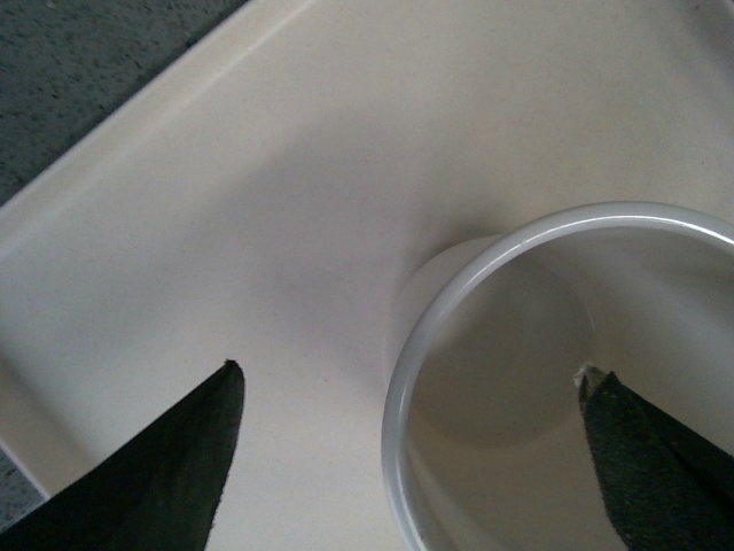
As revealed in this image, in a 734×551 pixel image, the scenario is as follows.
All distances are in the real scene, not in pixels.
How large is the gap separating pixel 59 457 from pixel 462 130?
7.66 inches

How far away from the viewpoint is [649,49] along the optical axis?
176mm

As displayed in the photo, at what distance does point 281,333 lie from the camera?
0.173 m

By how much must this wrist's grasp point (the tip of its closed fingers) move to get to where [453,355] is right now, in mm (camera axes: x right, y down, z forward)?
(24, 6, 69)

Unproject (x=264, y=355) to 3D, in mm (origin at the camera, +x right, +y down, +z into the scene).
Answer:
(-39, 28, 173)

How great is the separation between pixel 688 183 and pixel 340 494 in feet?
0.588

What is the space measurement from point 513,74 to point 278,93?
0.297 ft

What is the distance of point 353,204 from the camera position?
0.570 ft

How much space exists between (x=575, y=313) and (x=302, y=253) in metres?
0.105

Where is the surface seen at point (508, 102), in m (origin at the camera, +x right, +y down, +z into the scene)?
(0.055, -0.069, 0.175)

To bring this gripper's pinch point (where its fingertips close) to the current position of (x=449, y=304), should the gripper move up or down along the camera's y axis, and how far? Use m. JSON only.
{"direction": "up", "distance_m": 0.017}

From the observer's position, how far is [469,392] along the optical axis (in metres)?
0.170

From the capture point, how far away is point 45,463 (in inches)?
6.49

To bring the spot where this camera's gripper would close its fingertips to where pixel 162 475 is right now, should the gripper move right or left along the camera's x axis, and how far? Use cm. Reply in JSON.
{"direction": "left", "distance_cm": 4.0}

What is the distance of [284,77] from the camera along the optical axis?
0.571 feet

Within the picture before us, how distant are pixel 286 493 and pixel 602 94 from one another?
7.68 inches

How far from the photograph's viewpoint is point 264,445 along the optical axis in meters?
0.173

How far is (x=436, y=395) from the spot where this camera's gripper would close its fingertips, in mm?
74

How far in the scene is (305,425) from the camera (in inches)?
6.82

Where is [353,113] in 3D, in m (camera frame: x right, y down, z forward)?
(-0.005, -0.064, 0.174)

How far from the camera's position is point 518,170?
17.4 centimetres

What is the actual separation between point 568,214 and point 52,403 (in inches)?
7.44
